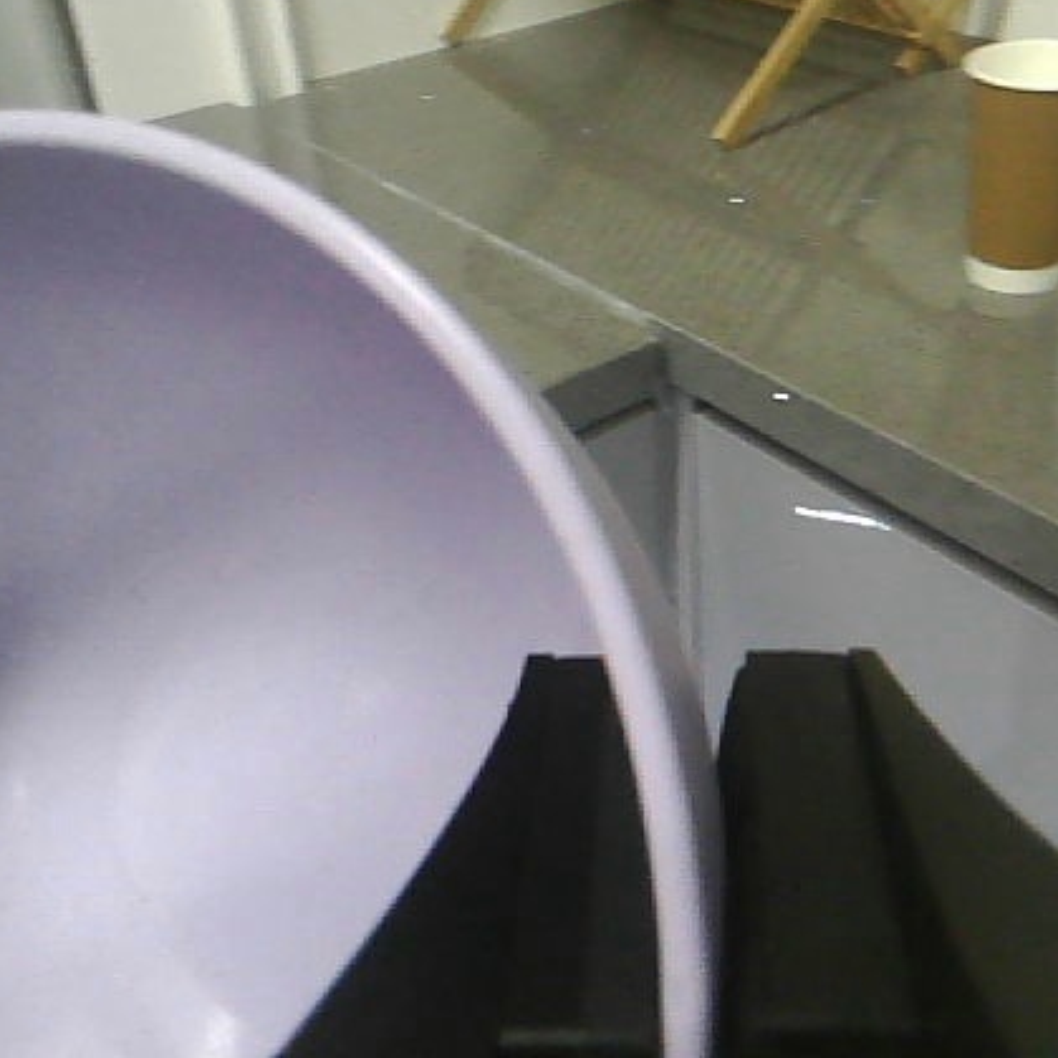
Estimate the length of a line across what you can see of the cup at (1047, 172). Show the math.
Real size ≈ 15.3 cm
Opposite edges: (1047, 39), (1047, 289)
Size in the image = 289 - 39 = 250 px
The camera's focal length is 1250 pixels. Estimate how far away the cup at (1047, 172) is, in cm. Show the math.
Distance = focal length * real size / size in the image = 1250 * 15.3 / 250 = 76.5 cm
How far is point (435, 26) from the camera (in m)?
1.269
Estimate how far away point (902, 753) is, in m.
0.094
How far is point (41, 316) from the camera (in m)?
0.135
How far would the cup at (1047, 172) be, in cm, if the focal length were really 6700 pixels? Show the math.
Distance = focal length * real size / size in the image = 6700 * 15.3 / 250 = 410.0 cm
